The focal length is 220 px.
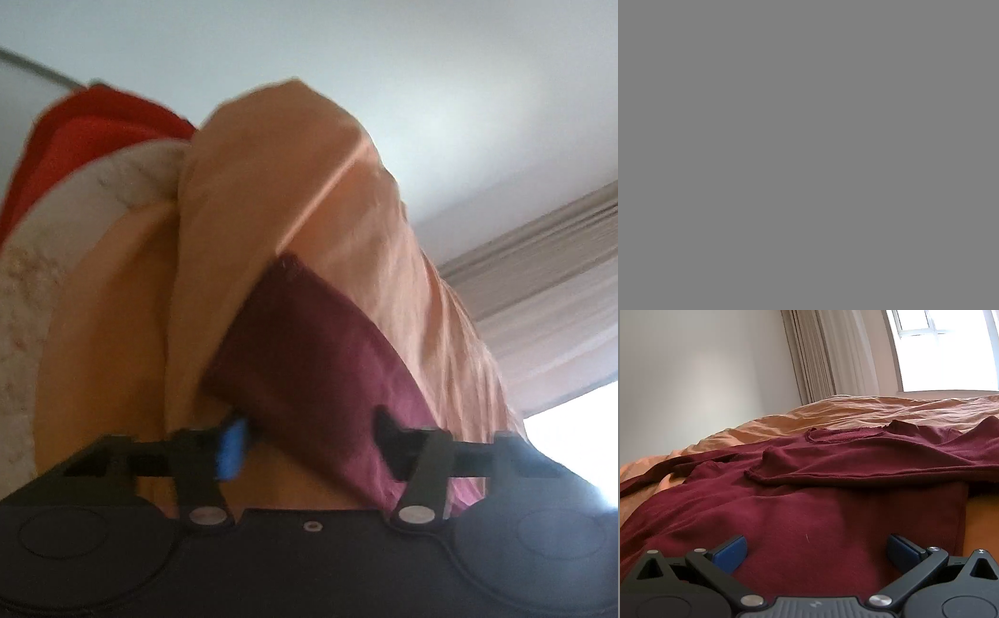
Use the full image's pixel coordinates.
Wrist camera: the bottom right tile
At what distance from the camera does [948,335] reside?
225.5cm

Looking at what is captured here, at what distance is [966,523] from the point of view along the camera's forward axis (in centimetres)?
12.4

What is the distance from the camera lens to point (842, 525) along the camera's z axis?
0.158 metres

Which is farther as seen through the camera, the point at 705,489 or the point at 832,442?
the point at 832,442

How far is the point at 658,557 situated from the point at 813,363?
120.81 inches

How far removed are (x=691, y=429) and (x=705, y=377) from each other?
527 millimetres

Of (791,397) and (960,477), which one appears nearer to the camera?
(960,477)

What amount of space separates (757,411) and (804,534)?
242.7 centimetres

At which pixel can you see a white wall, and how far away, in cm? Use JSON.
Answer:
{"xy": [682, 353], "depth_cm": 156.8}

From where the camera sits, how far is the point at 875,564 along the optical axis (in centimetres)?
12.2

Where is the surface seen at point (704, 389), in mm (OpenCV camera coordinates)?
(-1001, -731, 1819)

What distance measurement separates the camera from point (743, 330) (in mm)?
2144

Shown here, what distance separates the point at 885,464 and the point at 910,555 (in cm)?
14.3

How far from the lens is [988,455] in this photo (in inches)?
6.16

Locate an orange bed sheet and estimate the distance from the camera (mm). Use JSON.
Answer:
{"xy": [997, 524], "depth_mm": 108}

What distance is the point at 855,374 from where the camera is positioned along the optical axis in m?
2.563

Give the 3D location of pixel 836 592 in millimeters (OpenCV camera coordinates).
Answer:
(15, 72, 107)

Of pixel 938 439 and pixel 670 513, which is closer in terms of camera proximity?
pixel 670 513

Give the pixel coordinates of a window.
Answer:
(946, 336)

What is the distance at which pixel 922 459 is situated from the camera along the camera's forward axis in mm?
203
